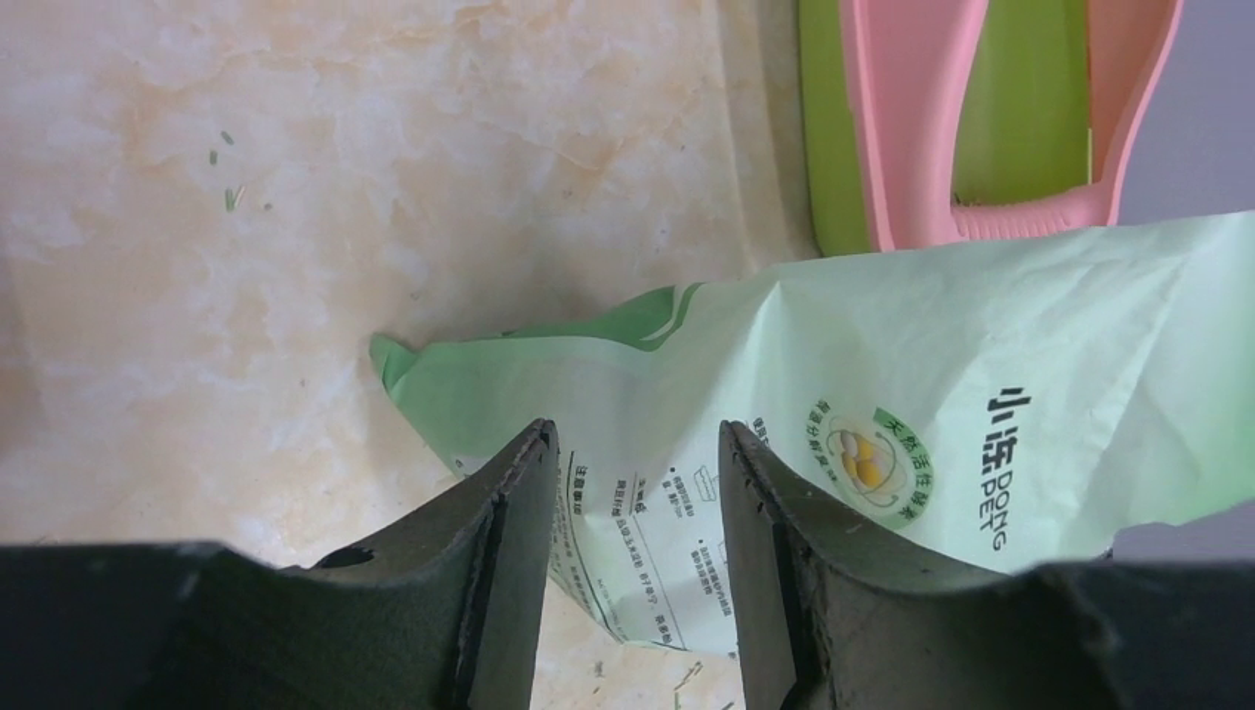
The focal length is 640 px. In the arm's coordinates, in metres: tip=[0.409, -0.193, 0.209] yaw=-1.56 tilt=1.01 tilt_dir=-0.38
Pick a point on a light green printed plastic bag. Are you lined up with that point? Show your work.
Light green printed plastic bag: at (999, 385)
Going straight down, the gripper lands at: (459, 407)
Gap right in the image ≈ 0.123 m
Gap up in the image ≈ 0.012 m
Image right, in the arm's axes = (cos(yaw), sin(yaw)) = (cos(-1.56), sin(-1.56)) = (0.011, -1.000)
Image up, in the arm's axes = (-sin(yaw), cos(yaw)) = (1.000, 0.011)
Move = gap right × image right + gap up × image up = 0.123 × (0.011, -1.000) + 0.012 × (1.000, 0.011) = (0.013, -0.123) m
Goal = tip + move = (0.409, -0.193) + (0.013, -0.123) = (0.422, -0.316) m
Distance to move = √(0.013² + (-0.123)²) = 0.124 m
Lined up (within 0.02 m)? 0.124 ≥ 0.02, so no
